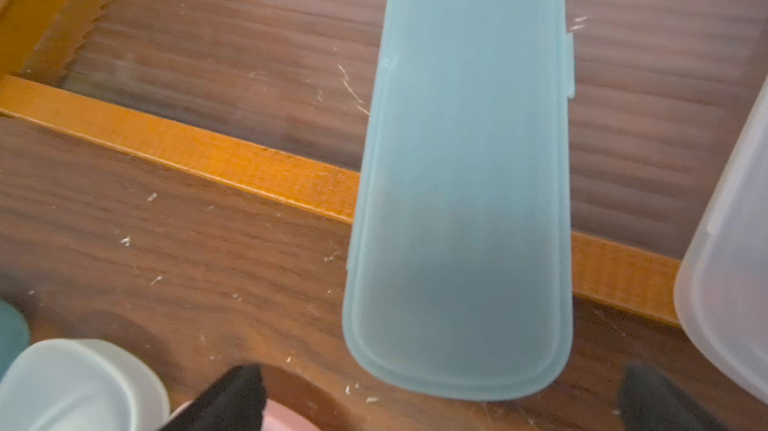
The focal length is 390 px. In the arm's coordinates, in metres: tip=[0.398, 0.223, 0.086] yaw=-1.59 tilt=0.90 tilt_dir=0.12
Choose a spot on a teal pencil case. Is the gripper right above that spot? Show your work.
Teal pencil case: at (460, 307)
Where the gripper would land: (439, 381)
Offset right in the picture ≈ 0.008 m
Offset up in the picture ≈ 0.020 m
Picture right, in the arm's axes = (cos(yaw), sin(yaw)) = (cos(-1.59), sin(-1.59)) = (-0.019, -1.000)
Picture up, in the arm's axes = (-sin(yaw), cos(yaw)) = (1.000, -0.019)
Move = offset right × picture right + offset up × picture up = 0.008 × (-0.019, -1.000) + 0.020 × (1.000, -0.019) = (0.020, -0.008) m
New position = tip + move = (0.398, 0.223) + (0.020, -0.008) = (0.418, 0.215) m
Length of the move = √(0.020² + (-0.008)²) = 0.022 m
Lined up (within 0.02 m)? 0.022 ≥ 0.02, so no
